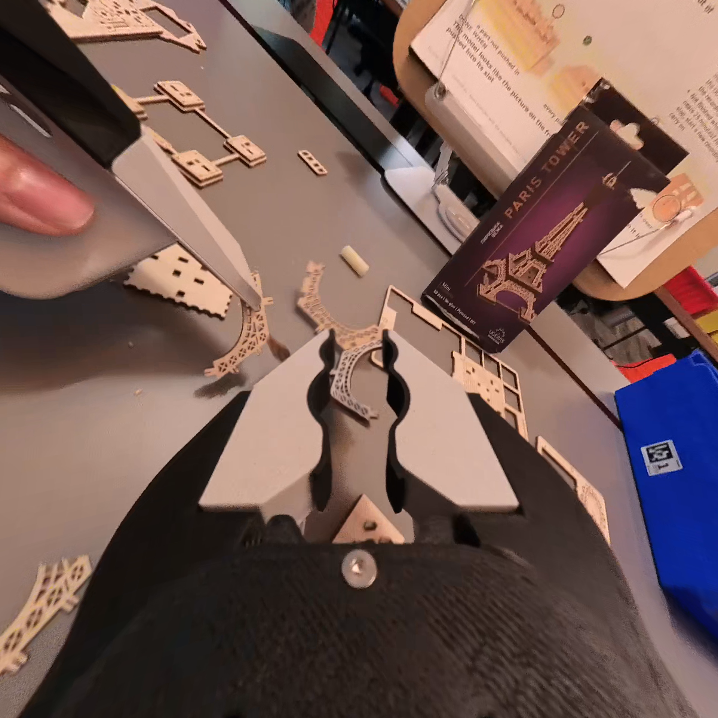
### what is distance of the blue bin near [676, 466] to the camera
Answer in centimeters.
31.5cm

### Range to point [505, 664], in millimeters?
40mm

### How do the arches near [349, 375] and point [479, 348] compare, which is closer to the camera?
the arches near [349, 375]

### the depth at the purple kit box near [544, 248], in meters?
0.256m

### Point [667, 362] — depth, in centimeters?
241.4cm

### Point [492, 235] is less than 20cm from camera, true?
no

